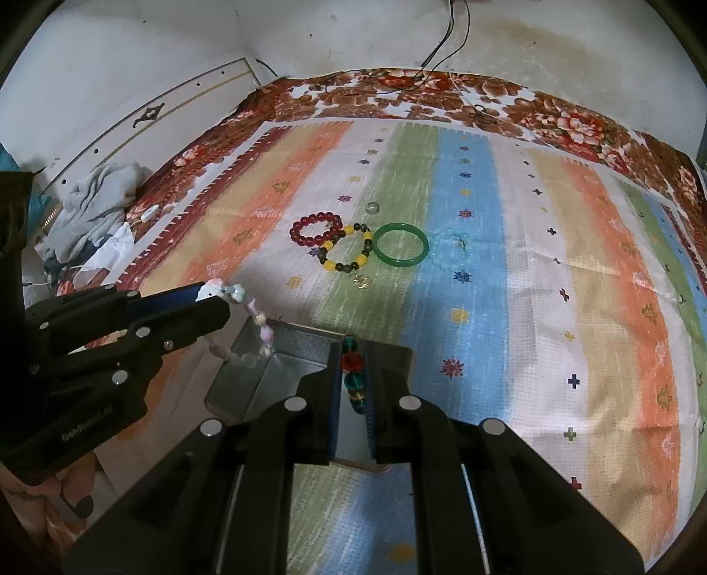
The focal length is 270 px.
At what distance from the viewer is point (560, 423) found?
180mm

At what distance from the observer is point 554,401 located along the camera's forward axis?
0.641 feet

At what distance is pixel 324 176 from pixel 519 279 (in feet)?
1.213

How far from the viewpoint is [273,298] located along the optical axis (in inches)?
12.33

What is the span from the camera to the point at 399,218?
0.381 m

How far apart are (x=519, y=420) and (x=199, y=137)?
3.670ft

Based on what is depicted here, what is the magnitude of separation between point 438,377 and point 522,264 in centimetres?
19.1

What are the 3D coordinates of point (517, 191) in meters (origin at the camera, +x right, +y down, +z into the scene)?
(0.287, -0.165, 0.393)

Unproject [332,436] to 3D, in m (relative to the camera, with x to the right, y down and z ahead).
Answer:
(-0.006, 0.044, 0.071)

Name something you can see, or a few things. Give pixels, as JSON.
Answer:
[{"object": "tray", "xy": [283, 354]}, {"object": "multicoloured bead bracelet", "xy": [354, 376]}, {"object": "pale bracelet", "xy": [263, 334]}]

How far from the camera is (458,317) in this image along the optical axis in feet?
0.895

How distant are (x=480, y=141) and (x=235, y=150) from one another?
637mm

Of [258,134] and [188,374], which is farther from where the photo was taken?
[258,134]

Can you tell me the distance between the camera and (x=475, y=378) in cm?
22.9

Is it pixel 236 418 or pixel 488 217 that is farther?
pixel 488 217

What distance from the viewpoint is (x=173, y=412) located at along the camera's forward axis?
22.5 centimetres

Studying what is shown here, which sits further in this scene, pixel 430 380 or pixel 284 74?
pixel 284 74

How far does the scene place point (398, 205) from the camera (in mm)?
399
